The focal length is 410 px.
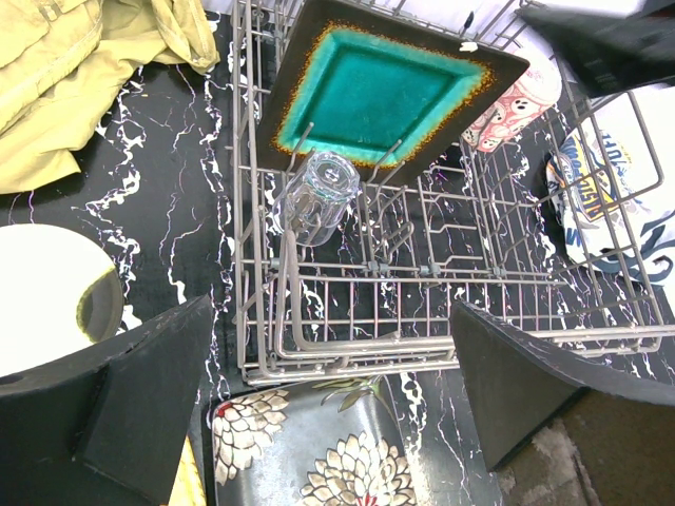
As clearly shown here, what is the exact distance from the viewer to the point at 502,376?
105 millimetres

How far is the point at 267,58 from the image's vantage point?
1.814ft

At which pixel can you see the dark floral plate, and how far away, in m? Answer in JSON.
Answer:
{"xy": [316, 453], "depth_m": 0.419}

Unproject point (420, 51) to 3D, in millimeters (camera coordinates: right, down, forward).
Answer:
(69, -175, 346)

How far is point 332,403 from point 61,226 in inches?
12.91

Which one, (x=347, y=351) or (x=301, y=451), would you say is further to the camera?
(x=301, y=451)

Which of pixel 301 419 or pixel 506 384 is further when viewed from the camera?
pixel 301 419

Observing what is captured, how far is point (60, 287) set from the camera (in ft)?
1.232

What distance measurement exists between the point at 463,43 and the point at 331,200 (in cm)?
17.0

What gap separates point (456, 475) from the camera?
0.472 metres

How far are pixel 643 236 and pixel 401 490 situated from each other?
1.993 feet

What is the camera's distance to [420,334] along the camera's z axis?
1.686ft

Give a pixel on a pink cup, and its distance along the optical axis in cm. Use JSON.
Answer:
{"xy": [506, 105], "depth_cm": 52.4}

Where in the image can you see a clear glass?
[316, 195]

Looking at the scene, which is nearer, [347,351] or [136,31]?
[347,351]

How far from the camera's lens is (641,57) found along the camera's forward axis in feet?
0.792

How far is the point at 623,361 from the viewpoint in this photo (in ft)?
2.101

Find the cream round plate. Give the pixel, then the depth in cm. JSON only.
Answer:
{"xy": [42, 295], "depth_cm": 36.9}

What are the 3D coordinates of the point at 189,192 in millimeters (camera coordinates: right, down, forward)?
(-167, -72, 459)

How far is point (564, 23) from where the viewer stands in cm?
25.2

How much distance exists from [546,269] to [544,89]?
0.271 meters
